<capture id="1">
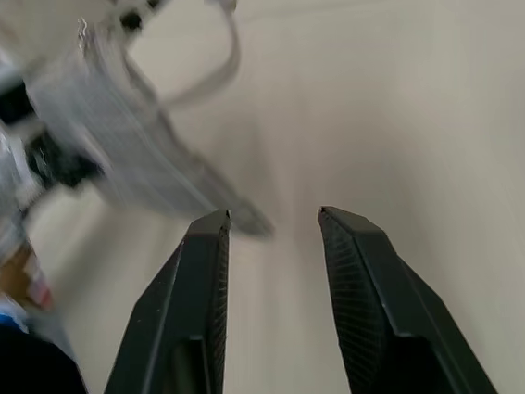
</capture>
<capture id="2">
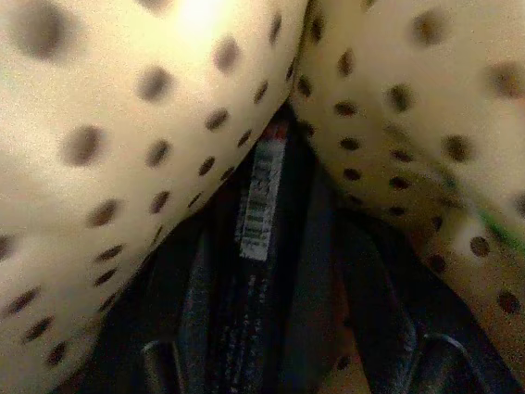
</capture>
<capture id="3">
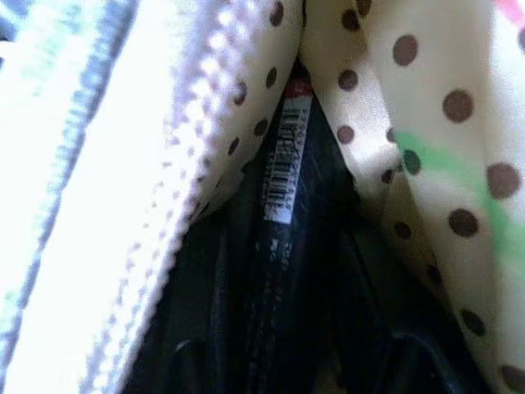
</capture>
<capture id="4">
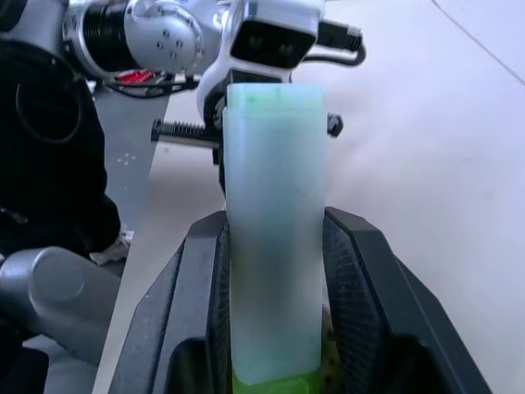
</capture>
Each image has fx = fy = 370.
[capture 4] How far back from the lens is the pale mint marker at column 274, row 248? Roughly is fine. approximately 90 mm
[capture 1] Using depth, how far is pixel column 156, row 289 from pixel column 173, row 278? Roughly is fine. approximately 4 mm
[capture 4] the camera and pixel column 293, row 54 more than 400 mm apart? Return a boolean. false
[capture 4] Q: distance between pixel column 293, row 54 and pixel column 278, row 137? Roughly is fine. approximately 135 mm
